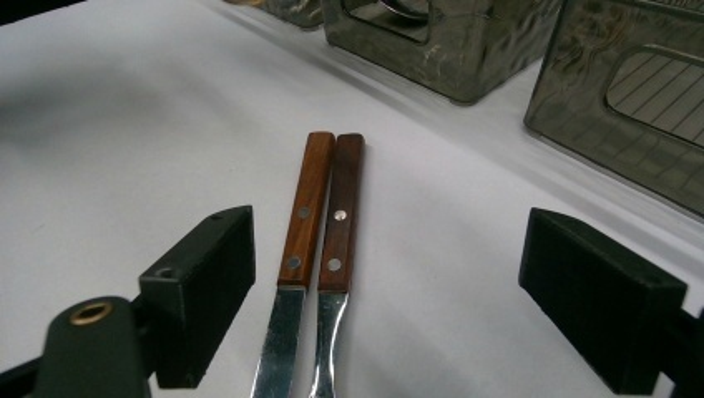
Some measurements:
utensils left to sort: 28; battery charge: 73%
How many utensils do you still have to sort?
28 utensils
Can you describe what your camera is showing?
Two wooden-handled utensils lie side by side on a white surface between my black gripper fingers, with smoky see-through bins behind them.
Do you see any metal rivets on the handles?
Yes, there are.
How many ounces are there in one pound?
There are 16 ounces in one pound.
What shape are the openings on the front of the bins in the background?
They are rectangular with rounded corners.
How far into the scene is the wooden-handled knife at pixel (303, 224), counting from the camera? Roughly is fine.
17 cm.
